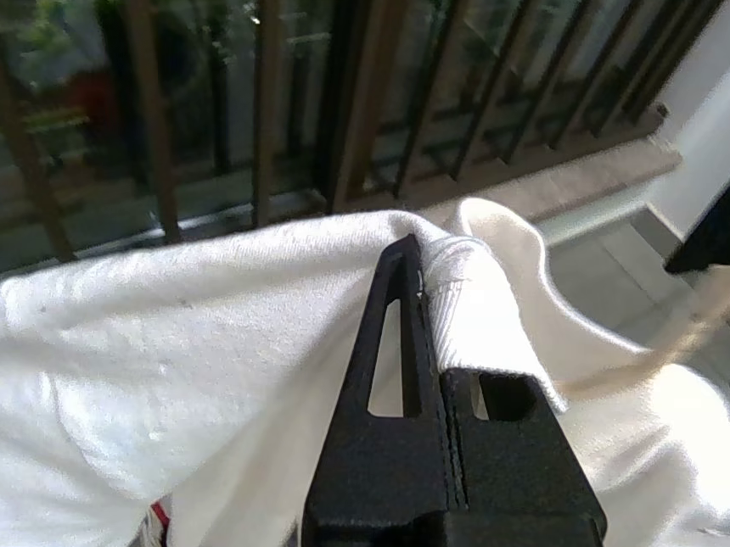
**Question:** Depth difference? the surface at (694, 139) vs. the surface at (463, 53).
**Answer:** Roughly 59 centimeters.

**Question:** What depth would a depth sensor at the camera report for the surface at (443, 176)?
**Answer:** Roughly 102 centimeters.

**Question:** what depth is the surface at (391, 168) at
**Answer:** Roughly 94 centimeters.

